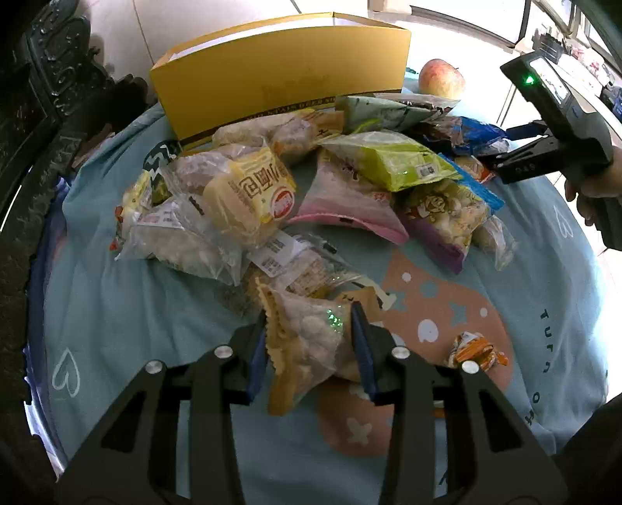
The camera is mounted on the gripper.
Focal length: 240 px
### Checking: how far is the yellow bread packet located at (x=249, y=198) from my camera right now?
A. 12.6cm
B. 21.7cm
A.

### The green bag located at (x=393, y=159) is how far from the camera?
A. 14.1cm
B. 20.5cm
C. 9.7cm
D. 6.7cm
A.

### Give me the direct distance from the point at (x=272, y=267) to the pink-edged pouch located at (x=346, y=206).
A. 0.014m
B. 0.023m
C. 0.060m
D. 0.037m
C.

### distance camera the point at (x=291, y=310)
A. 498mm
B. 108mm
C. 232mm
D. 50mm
B.

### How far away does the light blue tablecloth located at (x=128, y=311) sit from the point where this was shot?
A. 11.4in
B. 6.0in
B.

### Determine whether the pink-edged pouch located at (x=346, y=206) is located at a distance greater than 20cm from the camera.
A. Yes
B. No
B.

